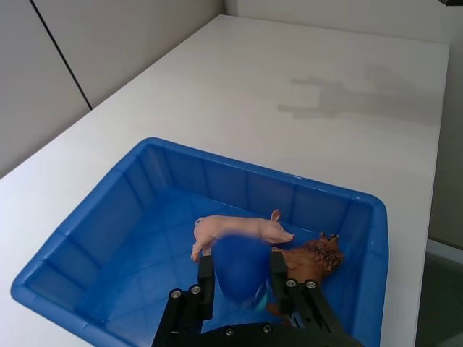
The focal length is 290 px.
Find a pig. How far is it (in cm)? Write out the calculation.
Pixel: (211, 228)
Opposite edges: (196, 240), (278, 222)
Size in pixels = √((278 − 196)² + (240 − 222)²) = 84 px
Physical size ≈ 8.0 cm
Depth = focal length × physical size / size in pixels = 290 × 8.0 / 84 = 27.6 cm
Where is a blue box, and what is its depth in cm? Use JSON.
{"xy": [100, 278], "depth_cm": 26.6}
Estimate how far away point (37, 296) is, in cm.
20.2
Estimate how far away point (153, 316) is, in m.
0.24
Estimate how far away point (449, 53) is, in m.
0.53
